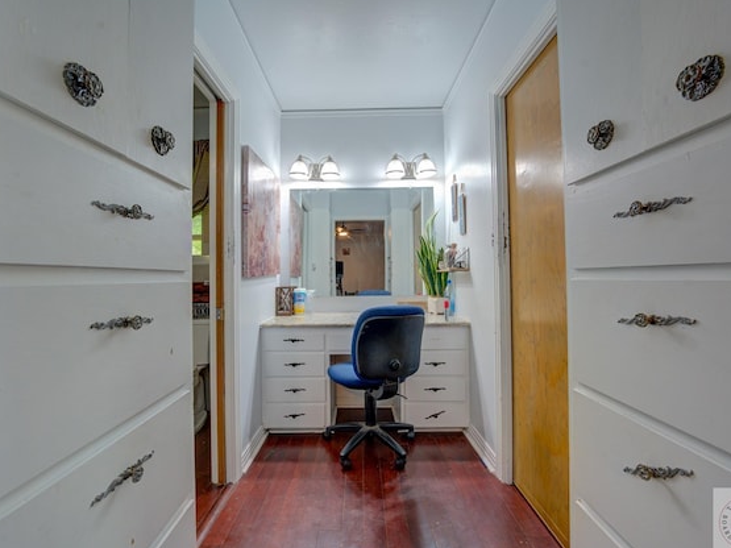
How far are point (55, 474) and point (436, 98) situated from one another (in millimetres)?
3027

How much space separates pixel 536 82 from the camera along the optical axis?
4.97 feet

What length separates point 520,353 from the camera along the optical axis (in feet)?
5.66

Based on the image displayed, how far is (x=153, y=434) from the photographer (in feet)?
2.55

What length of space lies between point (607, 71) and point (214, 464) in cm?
228

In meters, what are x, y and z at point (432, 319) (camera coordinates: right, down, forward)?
(0.50, 0.34, 2.56)

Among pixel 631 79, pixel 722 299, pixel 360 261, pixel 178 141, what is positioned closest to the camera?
pixel 722 299

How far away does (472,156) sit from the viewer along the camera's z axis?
2240 millimetres

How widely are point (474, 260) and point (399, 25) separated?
1448 millimetres

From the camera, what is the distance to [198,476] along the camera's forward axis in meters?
1.93

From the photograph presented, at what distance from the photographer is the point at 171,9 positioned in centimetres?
86

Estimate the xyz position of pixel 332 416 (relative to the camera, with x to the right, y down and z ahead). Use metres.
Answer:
(-0.24, 1.04, 2.52)

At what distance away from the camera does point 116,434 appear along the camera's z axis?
0.67m

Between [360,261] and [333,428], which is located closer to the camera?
[333,428]

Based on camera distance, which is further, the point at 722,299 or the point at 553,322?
the point at 553,322

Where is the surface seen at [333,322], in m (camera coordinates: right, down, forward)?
(-0.22, 0.34, 2.45)

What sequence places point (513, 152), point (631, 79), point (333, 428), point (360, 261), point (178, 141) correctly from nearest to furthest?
point (631, 79) → point (178, 141) → point (513, 152) → point (333, 428) → point (360, 261)

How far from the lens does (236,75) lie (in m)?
1.95

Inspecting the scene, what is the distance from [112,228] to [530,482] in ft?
6.36

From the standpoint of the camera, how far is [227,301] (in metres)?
1.87

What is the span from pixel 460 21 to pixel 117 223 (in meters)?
2.11

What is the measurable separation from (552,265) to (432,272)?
1.36 metres
